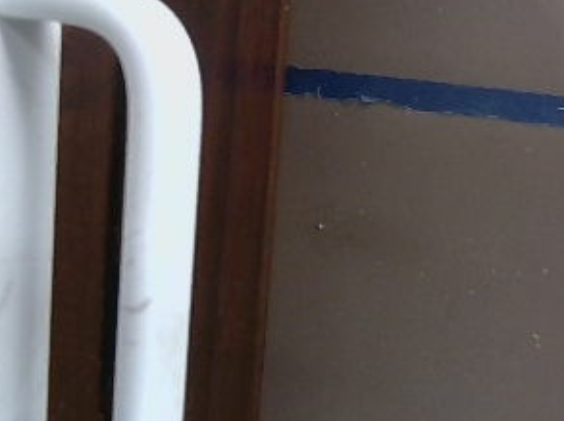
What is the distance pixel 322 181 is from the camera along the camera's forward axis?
0.987ft

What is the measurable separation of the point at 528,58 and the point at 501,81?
11 millimetres

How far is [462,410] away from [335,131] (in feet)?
0.33

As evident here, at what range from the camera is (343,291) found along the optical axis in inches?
12.02

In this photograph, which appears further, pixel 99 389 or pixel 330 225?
pixel 330 225

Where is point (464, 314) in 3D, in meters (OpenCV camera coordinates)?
(0.059, 0.033, 0.293)

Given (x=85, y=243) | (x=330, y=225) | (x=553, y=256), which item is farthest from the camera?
(x=330, y=225)

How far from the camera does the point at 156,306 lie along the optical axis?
13.9 cm

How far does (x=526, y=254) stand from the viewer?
11.15 inches

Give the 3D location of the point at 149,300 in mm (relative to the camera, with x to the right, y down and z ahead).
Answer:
(-20, 14, 138)

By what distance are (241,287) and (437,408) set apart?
7.8cm

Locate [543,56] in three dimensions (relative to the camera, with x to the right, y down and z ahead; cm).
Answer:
(8.0, -4.7, 27.0)

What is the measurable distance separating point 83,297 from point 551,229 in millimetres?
156

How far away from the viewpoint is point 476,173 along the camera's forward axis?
28.4 centimetres

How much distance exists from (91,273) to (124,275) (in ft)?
0.16

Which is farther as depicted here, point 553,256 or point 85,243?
point 553,256

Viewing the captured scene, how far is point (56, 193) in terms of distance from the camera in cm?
17.1

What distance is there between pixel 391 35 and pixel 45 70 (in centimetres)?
15.6

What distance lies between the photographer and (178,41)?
0.447 feet

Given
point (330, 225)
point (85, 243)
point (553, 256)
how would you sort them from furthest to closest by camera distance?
1. point (330, 225)
2. point (553, 256)
3. point (85, 243)

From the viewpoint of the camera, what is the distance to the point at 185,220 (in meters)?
0.14

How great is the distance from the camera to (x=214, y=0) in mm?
230

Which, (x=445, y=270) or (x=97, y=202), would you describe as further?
(x=445, y=270)
